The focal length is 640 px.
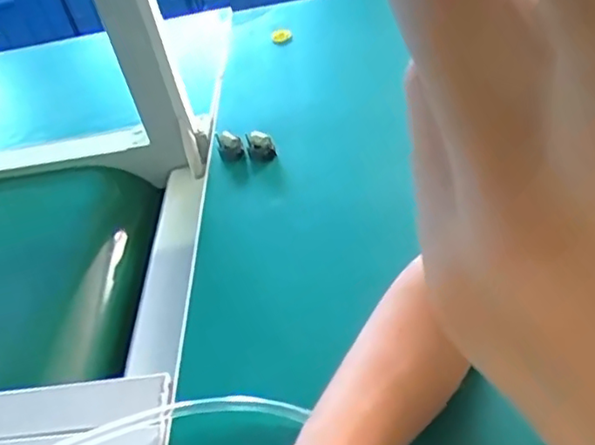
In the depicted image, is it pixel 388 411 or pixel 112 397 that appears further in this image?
pixel 112 397

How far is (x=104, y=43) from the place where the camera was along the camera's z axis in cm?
95.8

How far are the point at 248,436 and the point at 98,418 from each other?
11.0cm

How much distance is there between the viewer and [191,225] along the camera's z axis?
0.630 m

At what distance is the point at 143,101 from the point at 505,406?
1.584 ft

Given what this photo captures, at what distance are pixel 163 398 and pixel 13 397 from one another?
0.114 metres

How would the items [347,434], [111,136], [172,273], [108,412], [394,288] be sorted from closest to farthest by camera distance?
1. [347,434]
2. [394,288]
3. [108,412]
4. [172,273]
5. [111,136]

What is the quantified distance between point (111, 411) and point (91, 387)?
0.025 meters

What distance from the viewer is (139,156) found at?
703mm

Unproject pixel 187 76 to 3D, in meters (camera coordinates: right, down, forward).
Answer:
(-0.173, -0.230, 1.004)

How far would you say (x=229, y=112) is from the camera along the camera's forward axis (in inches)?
27.42

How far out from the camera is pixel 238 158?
2.078ft

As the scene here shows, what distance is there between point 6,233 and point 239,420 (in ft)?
1.525

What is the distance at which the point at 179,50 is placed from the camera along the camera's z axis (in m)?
0.942

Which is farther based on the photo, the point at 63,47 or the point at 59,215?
the point at 63,47

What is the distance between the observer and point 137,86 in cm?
67.0

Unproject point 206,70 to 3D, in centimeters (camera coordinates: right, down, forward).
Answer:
(-15.0, -25.1, 105.1)

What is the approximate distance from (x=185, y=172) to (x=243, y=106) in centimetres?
9.7

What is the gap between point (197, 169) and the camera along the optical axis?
0.674 m

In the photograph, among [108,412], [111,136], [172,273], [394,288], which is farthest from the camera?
[111,136]

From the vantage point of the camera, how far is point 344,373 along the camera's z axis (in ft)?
1.204

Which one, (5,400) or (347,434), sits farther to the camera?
(5,400)

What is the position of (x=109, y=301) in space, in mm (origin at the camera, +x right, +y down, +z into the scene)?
(-197, 83, 665)
